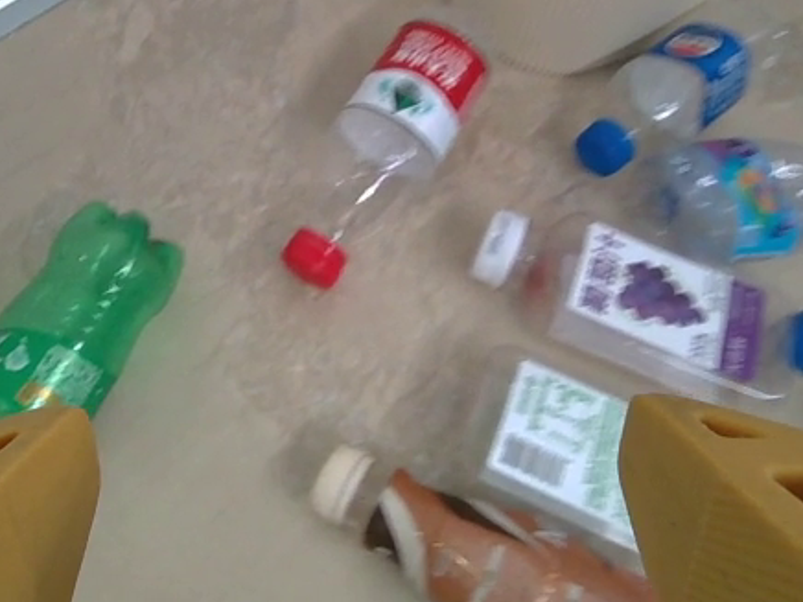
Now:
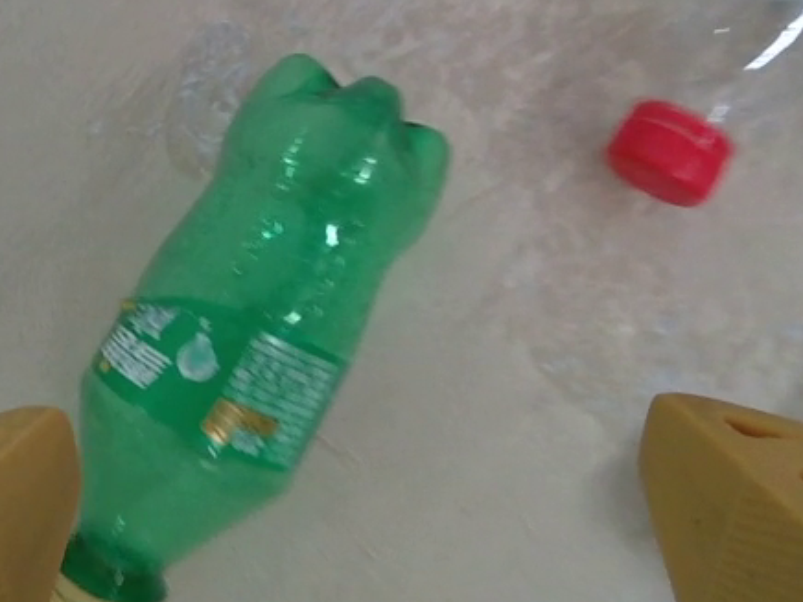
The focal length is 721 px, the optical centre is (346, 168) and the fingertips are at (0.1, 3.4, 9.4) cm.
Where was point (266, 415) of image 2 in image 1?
[54, 392]
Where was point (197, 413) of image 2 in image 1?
[14, 388]
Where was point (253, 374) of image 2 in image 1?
[47, 368]
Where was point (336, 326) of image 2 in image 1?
[106, 351]
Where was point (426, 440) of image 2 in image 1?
[169, 439]
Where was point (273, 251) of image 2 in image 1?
[67, 304]
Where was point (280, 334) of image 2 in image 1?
[68, 347]
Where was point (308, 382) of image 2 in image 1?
[82, 375]
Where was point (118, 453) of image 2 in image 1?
out of view
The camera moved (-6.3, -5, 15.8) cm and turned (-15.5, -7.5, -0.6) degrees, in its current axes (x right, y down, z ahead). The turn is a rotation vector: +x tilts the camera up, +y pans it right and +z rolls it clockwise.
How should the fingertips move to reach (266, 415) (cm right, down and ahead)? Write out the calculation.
In image 1: (54, 392)
Lens distortion: small
Without the rotation = (54, 392) rotated by (15.5, 7.5, 0.6) degrees = (168, 183)
Disparity in y = 183 - 415 = -232 px
Pixels from centre = 183 - 168 = 15 px
Depth = (focal length × move down - pixels from centre × move ahead) / disparity = (721 × (-5) - 15 × 15.8) / (-232) = (-3605 - 237) / (-232) = -3842 / (-232) = 16.6 cm
Right of the camera = (x - centre x) × depth / focal length = (266 - 346) × 16.6 / 721 = -1.8 cm
Down from the camera = (y - centre y) × depth / focal length = (415 - 168) × 16.6 / 721 = 5.7 cm
From the fingertips = (right, down, depth) - fingertips = (-1.8, 5.7, 16.6) - (0.1, 3.4, 9.4) = (-1.9, 2.3, 7.2) cm
Between the fingers? no
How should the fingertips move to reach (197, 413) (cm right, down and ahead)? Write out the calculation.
In image 1: (14, 388)
Lens distortion: small
Without the rotation = (14, 388) rotated by (15.5, 7.5, 0.6) degrees = (133, 178)
Disparity in y = 178 - 413 = -235 px
Pixels from centre = 178 - 168 = 10 px
Depth = (focal length × move down - pixels from centre × move ahead) / disparity = (721 × (-5) - 10 × 15.8) / (-235) = (-3605 - 158) / (-235) = -3763 / (-235) = 16.0 cm
Right of the camera = (x - centre x) × depth / focal length = (197 - 346) × 16.0 / 721 = -3.3 cm
Down from the camera = (y - centre y) × depth / focal length = (413 - 168) × 16.0 / 721 = 5.4 cm
From the fingertips = (right, down, depth) - fingertips = (-3.3, 5.4, 16.0) - (0.1, 3.4, 9.4) = (-3.4, 2.0, 6.6) cm
Between the fingers? no
